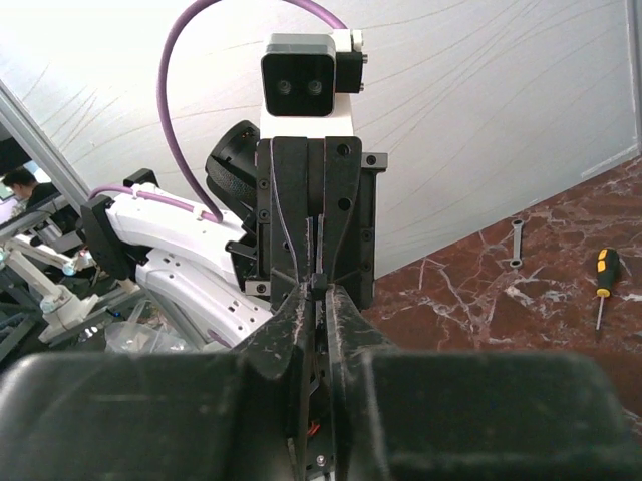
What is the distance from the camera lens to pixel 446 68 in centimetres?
68.2

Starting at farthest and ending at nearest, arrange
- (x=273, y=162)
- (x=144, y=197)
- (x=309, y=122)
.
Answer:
(x=144, y=197) → (x=309, y=122) → (x=273, y=162)

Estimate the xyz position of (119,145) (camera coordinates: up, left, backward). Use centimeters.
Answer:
(16.9, 35.3, -67.7)

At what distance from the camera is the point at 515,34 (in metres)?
0.67

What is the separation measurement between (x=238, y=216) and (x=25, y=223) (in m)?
0.83

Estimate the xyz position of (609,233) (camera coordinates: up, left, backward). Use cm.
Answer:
(1.5, -44.5, -60.6)

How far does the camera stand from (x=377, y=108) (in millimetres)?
700

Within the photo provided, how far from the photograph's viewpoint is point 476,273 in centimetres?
66.9

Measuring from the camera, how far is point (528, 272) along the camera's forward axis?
0.62 m

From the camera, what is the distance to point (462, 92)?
70.3 cm

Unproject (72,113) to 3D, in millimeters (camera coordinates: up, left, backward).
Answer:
(216, 417, -648)

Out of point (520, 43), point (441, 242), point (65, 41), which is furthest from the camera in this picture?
point (441, 242)

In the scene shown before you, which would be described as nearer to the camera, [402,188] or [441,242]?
[402,188]

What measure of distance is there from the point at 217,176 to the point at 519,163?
0.66m

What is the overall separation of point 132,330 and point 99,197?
0.68 meters

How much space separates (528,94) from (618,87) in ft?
0.58

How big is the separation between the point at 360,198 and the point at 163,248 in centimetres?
28.8

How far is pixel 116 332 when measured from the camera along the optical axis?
1026 millimetres

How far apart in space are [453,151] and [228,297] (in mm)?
513

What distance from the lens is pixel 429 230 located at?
819 millimetres

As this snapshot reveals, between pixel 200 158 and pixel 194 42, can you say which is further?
pixel 200 158

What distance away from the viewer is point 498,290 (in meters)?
0.61
